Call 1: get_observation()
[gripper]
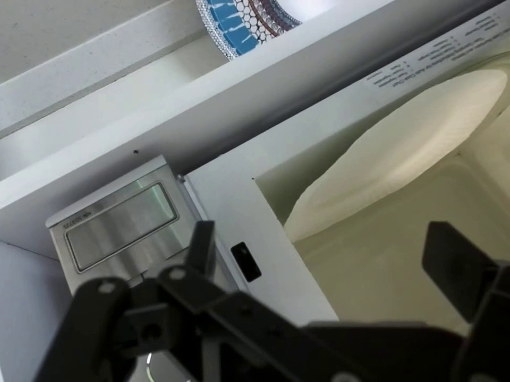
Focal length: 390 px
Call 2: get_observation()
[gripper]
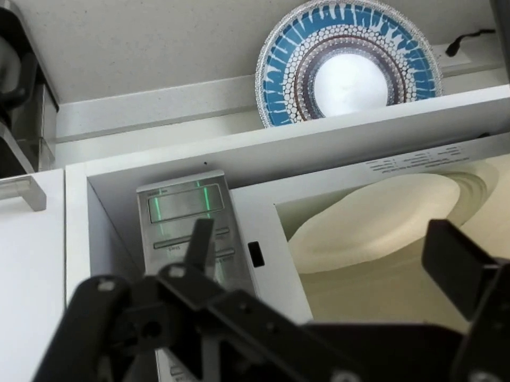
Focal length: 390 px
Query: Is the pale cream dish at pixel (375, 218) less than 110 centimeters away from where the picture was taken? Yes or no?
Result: yes
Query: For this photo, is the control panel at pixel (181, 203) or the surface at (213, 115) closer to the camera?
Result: Closer: the control panel at pixel (181, 203)
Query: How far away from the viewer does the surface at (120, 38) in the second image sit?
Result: Close to 80.6 centimeters.
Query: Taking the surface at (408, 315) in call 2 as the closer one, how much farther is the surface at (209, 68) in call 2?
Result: Around 27.9 centimeters, I think.
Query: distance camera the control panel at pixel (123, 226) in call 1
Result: About 24.3 centimeters from the camera.
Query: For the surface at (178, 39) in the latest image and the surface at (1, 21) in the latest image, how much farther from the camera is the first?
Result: 16.3 centimeters, approximately.
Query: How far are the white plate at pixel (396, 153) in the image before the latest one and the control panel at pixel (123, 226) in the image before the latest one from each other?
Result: Roughly 25.0 centimeters in a straight line.
